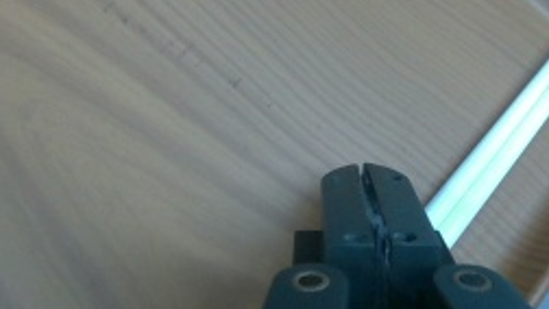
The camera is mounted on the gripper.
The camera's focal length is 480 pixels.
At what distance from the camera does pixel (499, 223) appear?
11.3 centimeters, roughly.
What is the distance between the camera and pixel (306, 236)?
Somewhere near 8.7 centimeters.
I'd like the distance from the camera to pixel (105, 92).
Maybe 11.6 centimeters.
